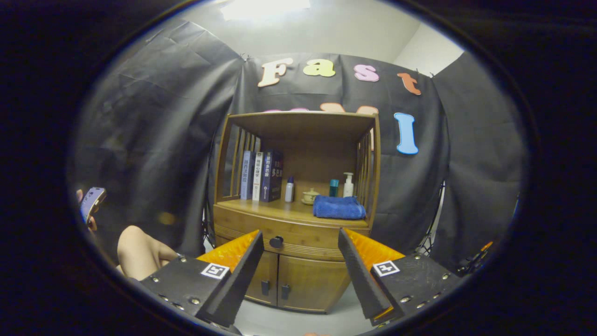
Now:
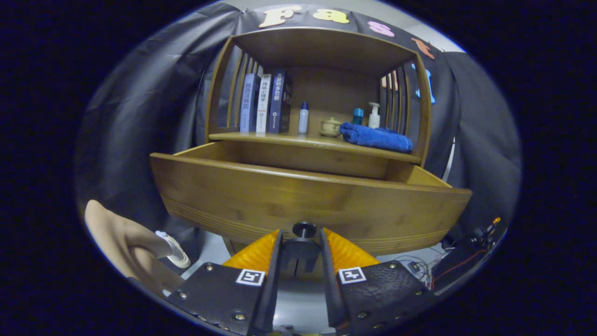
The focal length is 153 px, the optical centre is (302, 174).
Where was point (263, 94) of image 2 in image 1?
[257, 170]
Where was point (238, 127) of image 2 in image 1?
[238, 196]
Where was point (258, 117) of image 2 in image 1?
[253, 189]
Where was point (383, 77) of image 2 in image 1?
[359, 143]
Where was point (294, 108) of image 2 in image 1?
[284, 180]
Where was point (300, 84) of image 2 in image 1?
[290, 155]
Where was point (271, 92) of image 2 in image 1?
[263, 169]
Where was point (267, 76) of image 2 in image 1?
[260, 154]
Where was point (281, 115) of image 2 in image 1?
[271, 188]
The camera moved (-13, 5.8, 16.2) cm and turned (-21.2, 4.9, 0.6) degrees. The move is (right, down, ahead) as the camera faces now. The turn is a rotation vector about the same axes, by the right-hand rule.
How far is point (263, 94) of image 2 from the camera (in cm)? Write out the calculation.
Same point in image 1: (257, 170)
Lens distortion: too large to triangulate
Estimated depth ≈ 45.4 cm
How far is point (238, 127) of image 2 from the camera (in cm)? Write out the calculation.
Same point in image 1: (238, 196)
Lens distortion: too large to triangulate
Estimated depth ≈ 47.4 cm
